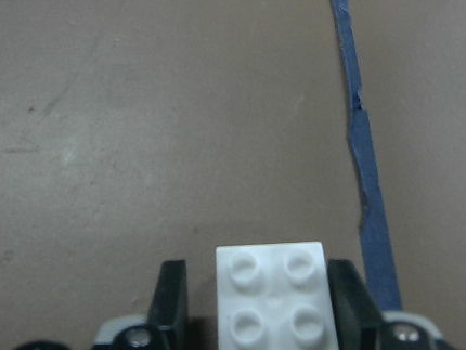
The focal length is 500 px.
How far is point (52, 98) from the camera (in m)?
0.21
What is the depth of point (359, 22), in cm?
23.4
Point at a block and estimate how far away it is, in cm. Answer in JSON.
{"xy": [275, 319], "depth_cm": 13.6}
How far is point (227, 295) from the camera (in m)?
0.14
